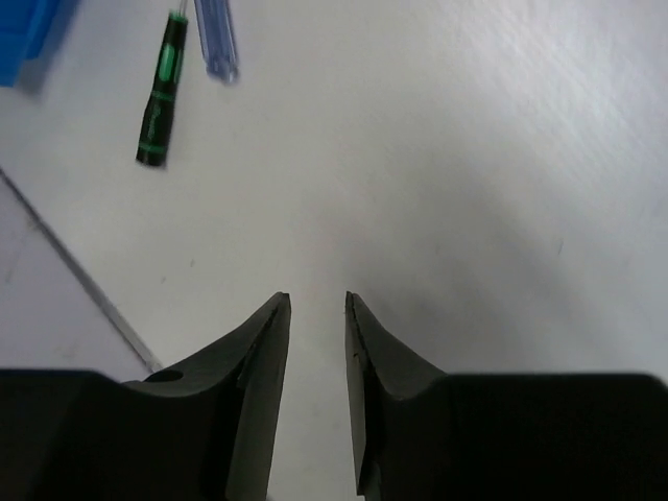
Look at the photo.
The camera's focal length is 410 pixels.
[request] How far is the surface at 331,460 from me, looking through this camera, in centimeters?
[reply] 30.2 cm
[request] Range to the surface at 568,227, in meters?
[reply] 0.203 m
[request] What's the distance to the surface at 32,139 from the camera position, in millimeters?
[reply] 332 mm
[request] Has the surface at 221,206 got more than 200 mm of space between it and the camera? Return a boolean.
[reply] true
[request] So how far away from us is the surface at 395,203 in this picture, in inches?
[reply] 9.2 in
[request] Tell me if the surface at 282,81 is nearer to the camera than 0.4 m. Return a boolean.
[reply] true
